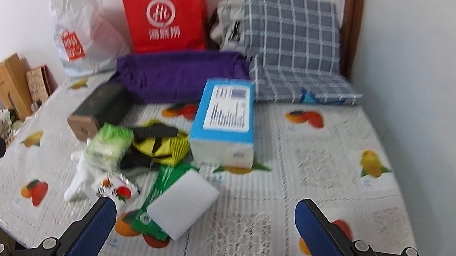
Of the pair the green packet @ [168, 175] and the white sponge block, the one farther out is the green packet.
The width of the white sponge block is 5.1 centimetres.
